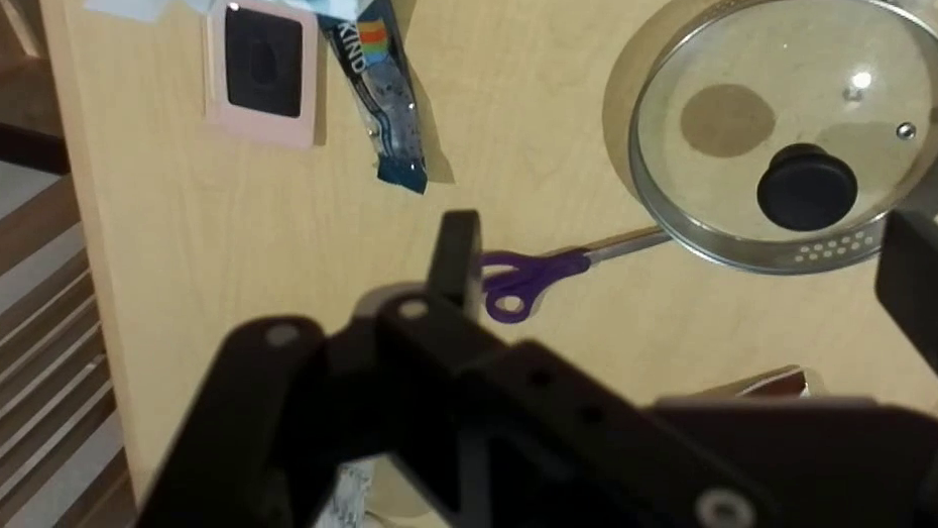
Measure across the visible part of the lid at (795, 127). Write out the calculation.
True size ≈ 20.6 cm
Opposite edges: (655, 216), (937, 38)
Apparent size = √((937 - 655)² + (216 - 38)²) = 333 px
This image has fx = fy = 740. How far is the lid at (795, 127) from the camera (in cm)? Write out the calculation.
Distance from the camera = focal length · true size / apparent size = 740 · 20.6 / 333 = 45.8 cm
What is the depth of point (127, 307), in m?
0.69
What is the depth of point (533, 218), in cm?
56.1
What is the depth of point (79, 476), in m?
0.99
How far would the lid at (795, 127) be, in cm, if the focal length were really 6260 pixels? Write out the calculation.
Distance from the camera = focal length · true size / apparent size = 6260 · 20.6 / 333 = 387.3 cm
